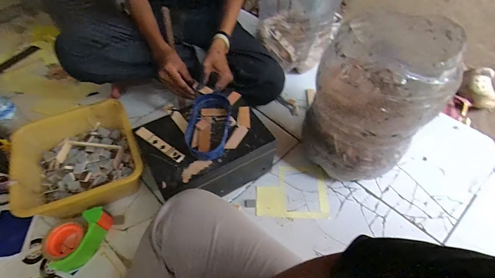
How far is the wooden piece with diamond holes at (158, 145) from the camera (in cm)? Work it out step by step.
Edge pixels: (137, 129), (183, 160)
True size ≈ 12.4 cm
Size in the image = √((183 − 137)² + (160 − 129)²) = 55 px
Focal length ≈ 270 px
Distance = focal length × true size / size in the image = 270 × 12.4 / 55 = 60.9 cm
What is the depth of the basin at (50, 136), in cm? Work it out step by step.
Edge pixels: (9, 161), (143, 162)
True size ≈ 33.7 cm
Size in the image = √((143 − 9)² + (162 − 161)²) = 134 px
Distance = focal length × true size / size in the image = 270 × 33.7 / 134 = 67.9 cm
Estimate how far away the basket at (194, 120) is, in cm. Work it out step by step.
Edge pixels: (217, 92), (200, 159)
True size ≈ 15.6 cm
Size in the image = √((217 − 200)² + (159 − 92)²) = 69 px
Distance = focal length × true size / size in the image = 270 × 15.6 / 69 = 61.0 cm
